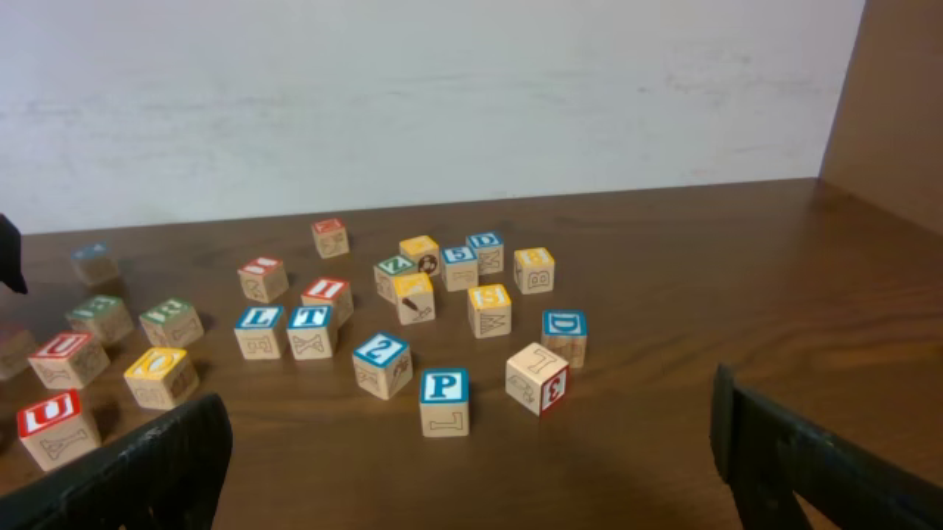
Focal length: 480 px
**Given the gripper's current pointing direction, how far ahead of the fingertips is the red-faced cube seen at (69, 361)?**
~20.4 cm

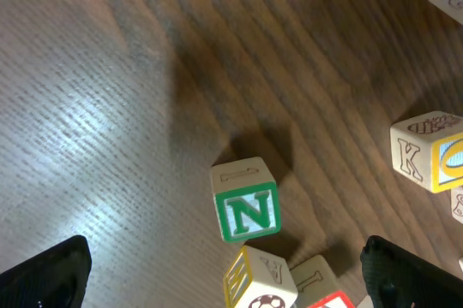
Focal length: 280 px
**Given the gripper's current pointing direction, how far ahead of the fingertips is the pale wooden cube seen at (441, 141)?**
~4.7 cm

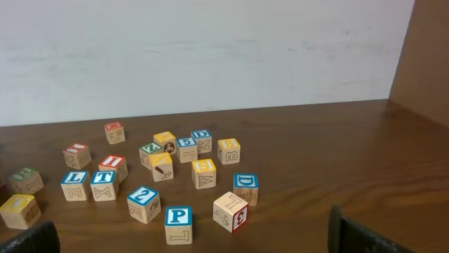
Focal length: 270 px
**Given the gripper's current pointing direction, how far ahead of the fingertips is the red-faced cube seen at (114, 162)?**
~28.0 cm

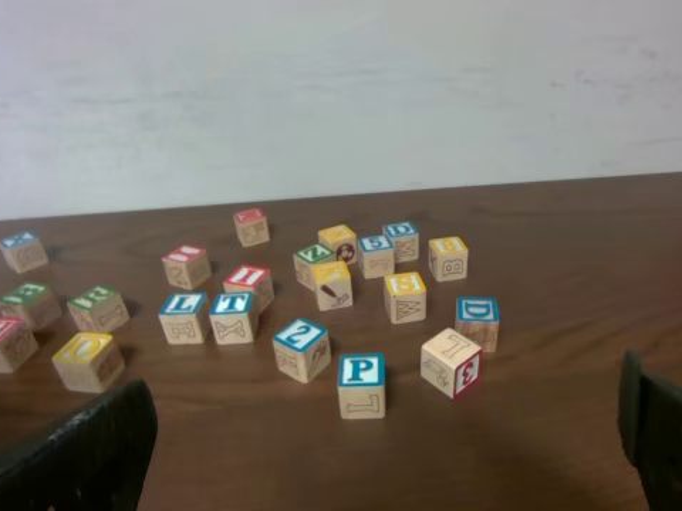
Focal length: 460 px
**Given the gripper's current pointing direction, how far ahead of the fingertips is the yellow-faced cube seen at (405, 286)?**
~26.4 cm

